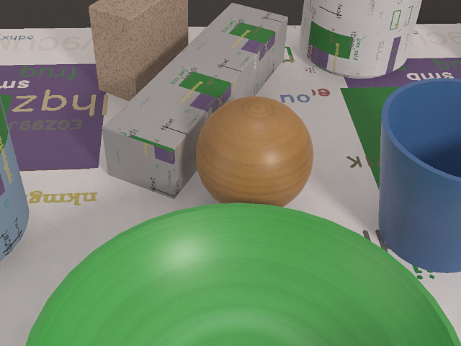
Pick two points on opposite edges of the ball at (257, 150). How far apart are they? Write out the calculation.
Physical size ~ 6.4 cm
Endpoints: (196, 147), (313, 154)
Size in the image = sqrt((313 - 196)**2 + (154 - 147)**2) = 117 px
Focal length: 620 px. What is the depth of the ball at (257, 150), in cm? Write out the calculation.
Distance from the camera = focal length * physical size / size in the image = 620 * 6.4 / 117 = 33.9 cm
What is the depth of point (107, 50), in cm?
42.3
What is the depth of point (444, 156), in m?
0.363
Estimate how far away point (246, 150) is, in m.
0.320
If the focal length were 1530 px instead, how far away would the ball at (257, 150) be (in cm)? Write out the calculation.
Distance from the camera = focal length * physical size / size in the image = 1530 * 6.4 / 117 = 83.7 cm
